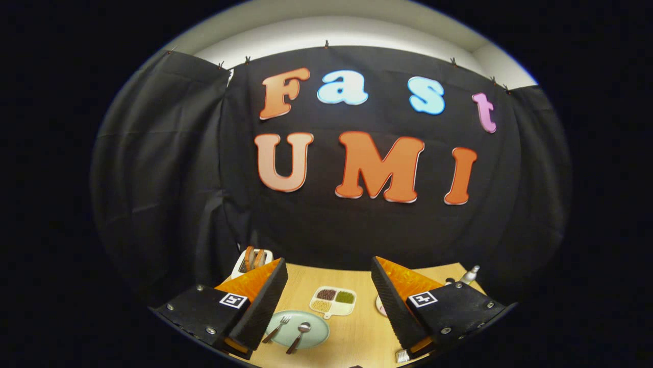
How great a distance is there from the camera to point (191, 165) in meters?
0.631

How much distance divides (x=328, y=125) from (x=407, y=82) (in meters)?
0.463

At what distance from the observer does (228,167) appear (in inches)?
31.30

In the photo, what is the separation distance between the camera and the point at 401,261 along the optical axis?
76.7cm

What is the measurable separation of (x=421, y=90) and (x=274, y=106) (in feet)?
2.349

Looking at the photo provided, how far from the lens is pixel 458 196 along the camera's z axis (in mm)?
641

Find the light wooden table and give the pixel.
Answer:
(357, 332)

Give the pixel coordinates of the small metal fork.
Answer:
[275,331]

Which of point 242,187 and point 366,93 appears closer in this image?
point 366,93

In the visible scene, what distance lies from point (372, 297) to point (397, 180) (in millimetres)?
562

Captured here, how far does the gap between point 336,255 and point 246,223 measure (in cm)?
57.4

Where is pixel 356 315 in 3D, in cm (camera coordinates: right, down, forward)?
(8.5, 48.6, 40.9)

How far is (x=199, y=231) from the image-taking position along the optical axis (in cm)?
68.4

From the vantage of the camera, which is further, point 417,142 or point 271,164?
point 271,164

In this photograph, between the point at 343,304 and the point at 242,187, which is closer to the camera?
the point at 343,304

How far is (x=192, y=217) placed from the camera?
0.656 m

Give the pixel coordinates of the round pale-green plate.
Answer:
(311, 338)

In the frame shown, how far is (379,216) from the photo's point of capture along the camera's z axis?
0.731 m

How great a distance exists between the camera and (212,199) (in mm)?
761

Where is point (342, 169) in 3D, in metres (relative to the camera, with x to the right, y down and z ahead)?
(0.048, -0.104, 0.711)
